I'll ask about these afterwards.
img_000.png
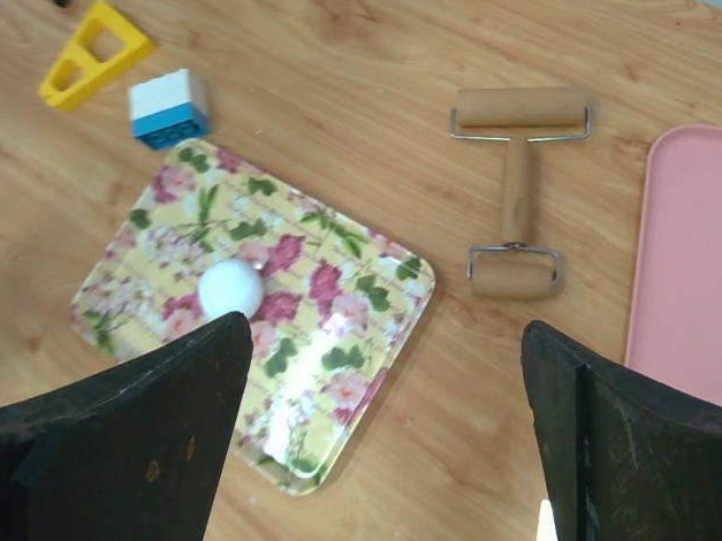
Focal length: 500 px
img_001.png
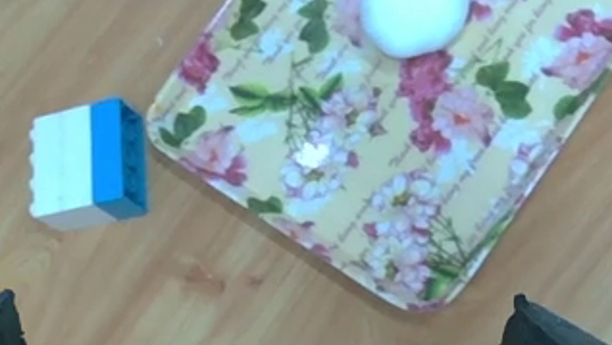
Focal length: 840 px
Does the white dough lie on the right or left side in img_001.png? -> Right
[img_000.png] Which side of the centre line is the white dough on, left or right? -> Left
